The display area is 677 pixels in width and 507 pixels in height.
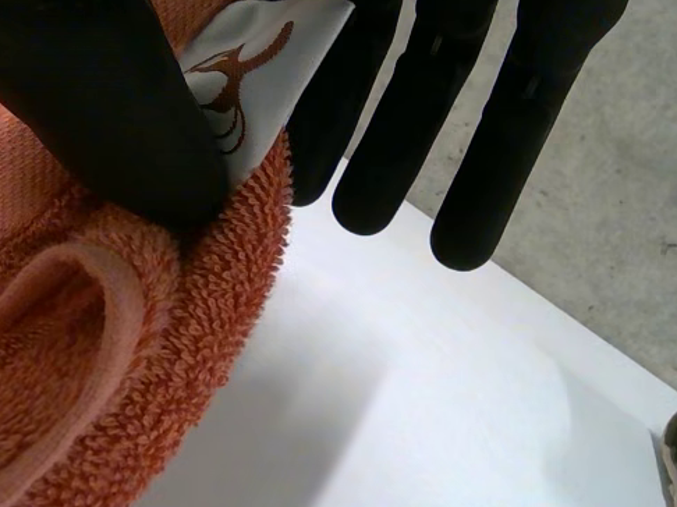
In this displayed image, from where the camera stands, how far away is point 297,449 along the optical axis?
0.636 feet

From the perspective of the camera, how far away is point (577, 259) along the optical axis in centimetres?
56.1

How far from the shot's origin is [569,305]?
57.2cm

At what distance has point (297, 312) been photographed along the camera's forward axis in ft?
0.901

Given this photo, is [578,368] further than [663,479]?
Yes

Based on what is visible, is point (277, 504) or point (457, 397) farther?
point (457, 397)

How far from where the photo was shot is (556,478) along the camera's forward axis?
0.888 ft

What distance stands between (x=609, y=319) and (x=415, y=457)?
412 millimetres

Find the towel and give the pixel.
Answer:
(21, 382)

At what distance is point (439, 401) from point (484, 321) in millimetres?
147

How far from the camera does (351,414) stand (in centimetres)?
22.8

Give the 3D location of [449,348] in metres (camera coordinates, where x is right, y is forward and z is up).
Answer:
(0.065, 0.335, -0.057)

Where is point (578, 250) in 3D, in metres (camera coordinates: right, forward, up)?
(0.235, 0.559, 0.003)

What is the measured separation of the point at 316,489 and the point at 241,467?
28mm

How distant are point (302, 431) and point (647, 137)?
464mm

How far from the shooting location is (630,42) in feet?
1.665

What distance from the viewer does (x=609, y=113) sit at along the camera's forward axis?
0.525 meters

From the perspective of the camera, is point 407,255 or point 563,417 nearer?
point 563,417
